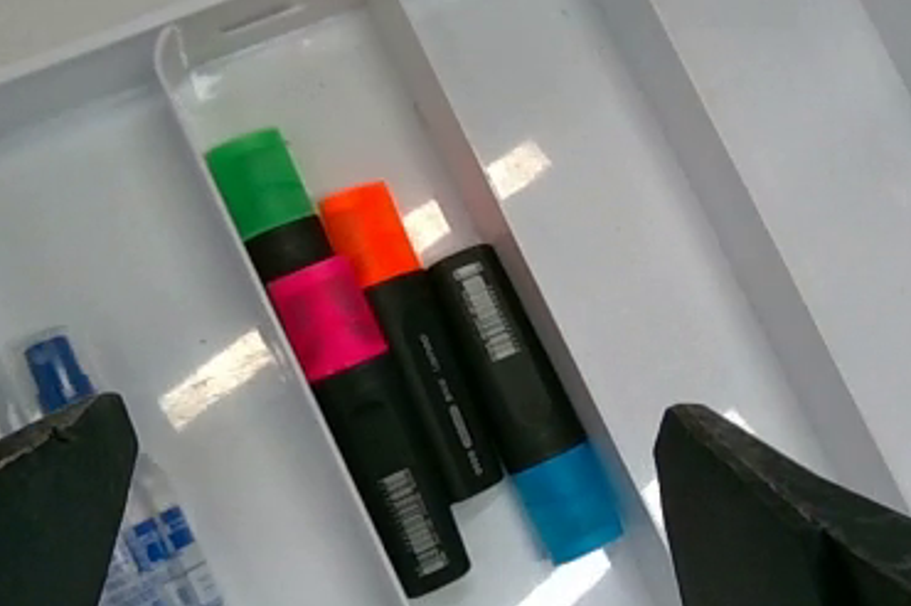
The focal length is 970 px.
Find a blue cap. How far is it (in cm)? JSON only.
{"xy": [567, 491], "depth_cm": 30.7}
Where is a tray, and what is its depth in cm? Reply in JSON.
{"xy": [796, 107], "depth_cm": 36.3}
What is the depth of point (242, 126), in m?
0.326
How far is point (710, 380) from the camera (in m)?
0.338
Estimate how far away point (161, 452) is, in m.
0.305
